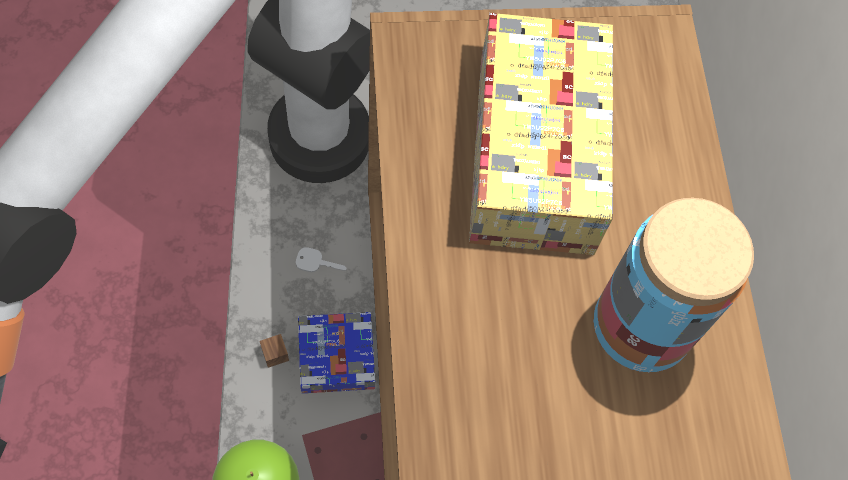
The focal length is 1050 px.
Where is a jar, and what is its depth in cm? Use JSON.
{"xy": [673, 284], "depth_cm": 63.7}
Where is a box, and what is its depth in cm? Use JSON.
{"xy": [336, 352], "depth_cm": 107.1}
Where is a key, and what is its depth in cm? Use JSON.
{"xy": [314, 261], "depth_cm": 113.8}
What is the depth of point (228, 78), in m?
1.949
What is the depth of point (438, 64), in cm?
86.8
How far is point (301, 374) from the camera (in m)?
1.059
